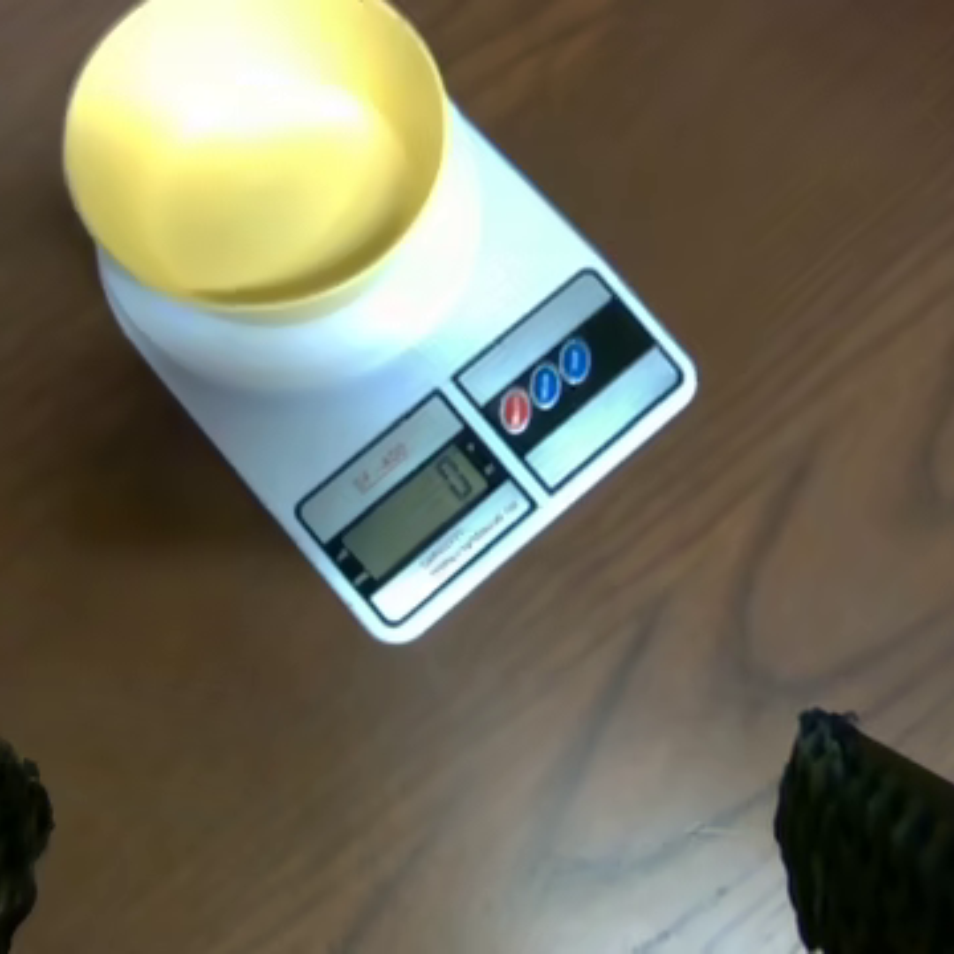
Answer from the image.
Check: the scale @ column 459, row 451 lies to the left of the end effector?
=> no
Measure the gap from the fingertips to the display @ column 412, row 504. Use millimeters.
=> 209 mm.
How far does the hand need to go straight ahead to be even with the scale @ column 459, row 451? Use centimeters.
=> About 20.9 cm along the axis.
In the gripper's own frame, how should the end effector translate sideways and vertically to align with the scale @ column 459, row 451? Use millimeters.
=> It's 17 mm right and 54 mm down.
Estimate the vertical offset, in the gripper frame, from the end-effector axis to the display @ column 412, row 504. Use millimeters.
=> Shift 69 mm down.
